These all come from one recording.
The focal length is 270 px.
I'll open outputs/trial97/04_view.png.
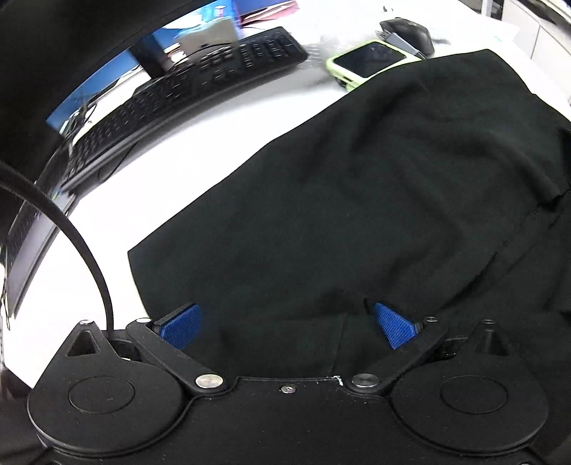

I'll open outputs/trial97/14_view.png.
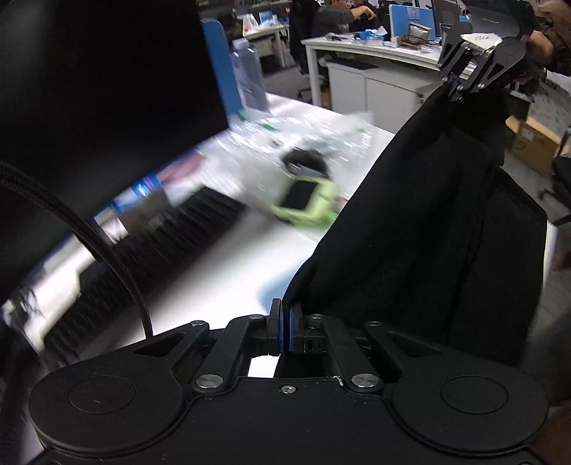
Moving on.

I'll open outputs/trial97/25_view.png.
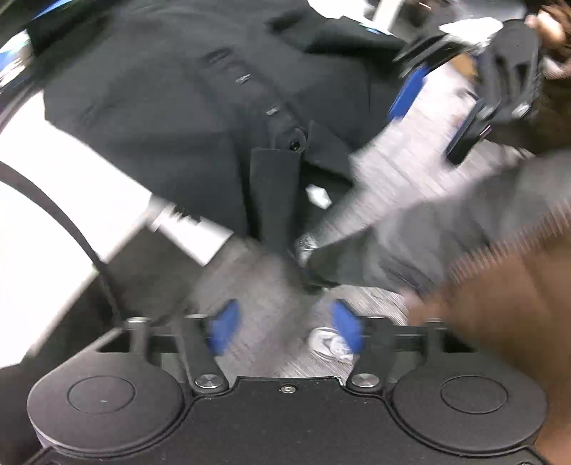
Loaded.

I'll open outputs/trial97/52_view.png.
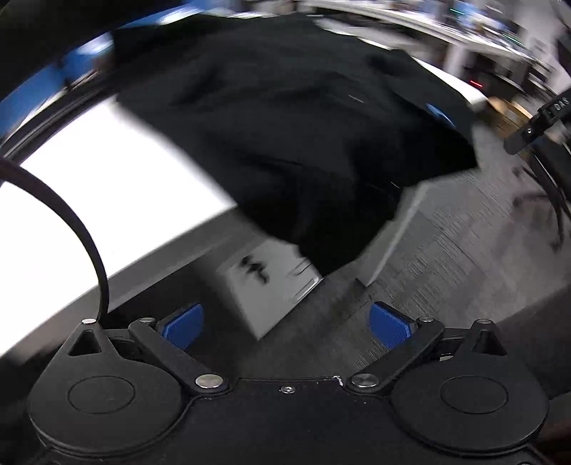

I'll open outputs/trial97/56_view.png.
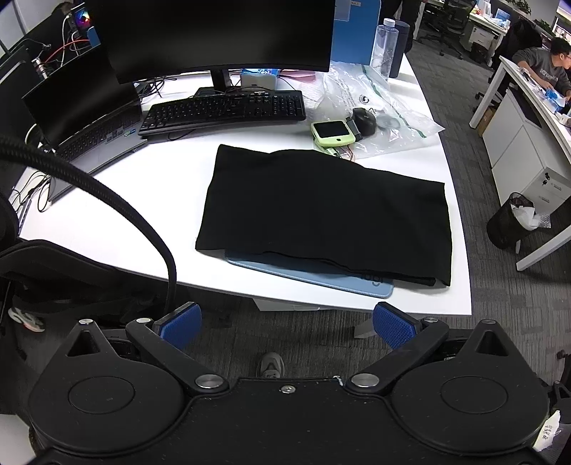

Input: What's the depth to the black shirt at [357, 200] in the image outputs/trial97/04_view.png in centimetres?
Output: 19.5cm
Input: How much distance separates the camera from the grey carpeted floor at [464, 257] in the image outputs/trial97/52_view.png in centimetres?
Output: 95.6cm
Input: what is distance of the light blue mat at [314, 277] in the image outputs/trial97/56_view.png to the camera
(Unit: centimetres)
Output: 43.3cm
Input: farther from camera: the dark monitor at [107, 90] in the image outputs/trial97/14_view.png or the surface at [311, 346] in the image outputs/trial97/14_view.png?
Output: the dark monitor at [107, 90] in the image outputs/trial97/14_view.png
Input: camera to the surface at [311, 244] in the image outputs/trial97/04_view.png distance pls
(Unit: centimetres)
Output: 19.0cm
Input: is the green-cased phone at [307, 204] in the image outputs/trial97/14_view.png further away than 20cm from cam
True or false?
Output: true
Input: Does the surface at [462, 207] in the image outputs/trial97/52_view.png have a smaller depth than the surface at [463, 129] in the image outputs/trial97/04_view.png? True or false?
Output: false
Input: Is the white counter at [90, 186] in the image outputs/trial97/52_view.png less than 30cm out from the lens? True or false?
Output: true
